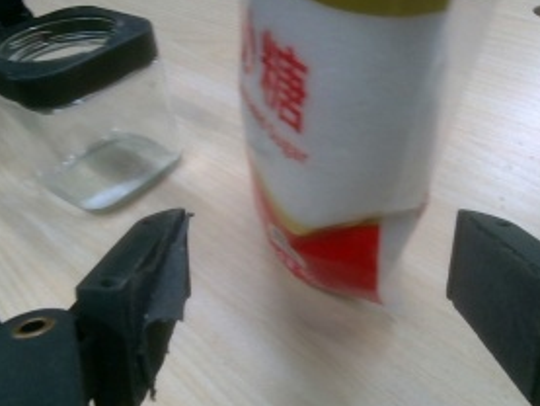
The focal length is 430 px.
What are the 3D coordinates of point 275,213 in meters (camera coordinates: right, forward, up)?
(0.002, 0.148, -0.004)

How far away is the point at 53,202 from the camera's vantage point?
24.8 centimetres

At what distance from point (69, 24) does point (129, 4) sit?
291 millimetres

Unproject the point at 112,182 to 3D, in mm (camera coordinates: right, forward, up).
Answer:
(-87, 237, 11)

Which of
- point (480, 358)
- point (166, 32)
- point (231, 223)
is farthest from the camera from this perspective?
point (166, 32)

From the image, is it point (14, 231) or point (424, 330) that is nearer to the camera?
point (424, 330)

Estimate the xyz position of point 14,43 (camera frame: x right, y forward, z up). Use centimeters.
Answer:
(-12.8, 21.4, 8.0)

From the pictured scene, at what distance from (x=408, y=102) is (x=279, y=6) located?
37 millimetres

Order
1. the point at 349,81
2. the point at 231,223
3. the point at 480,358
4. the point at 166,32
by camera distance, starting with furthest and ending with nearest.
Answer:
the point at 166,32, the point at 231,223, the point at 480,358, the point at 349,81

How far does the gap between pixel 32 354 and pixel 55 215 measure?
201 millimetres

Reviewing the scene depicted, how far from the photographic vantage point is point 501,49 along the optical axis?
33.7 centimetres

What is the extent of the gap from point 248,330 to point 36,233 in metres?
0.133

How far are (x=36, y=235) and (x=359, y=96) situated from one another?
0.654 ft

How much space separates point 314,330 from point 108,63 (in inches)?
5.86

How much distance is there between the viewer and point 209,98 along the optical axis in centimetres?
31.8

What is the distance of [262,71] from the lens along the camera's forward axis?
0.116 m

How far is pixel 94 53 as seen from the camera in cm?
18.9

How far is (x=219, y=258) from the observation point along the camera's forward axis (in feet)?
0.670

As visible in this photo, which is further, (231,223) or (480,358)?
(231,223)

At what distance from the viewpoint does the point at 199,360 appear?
6.60 inches

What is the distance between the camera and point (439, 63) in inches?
3.66

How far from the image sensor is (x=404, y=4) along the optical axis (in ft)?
0.271

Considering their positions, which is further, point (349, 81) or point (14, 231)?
point (14, 231)
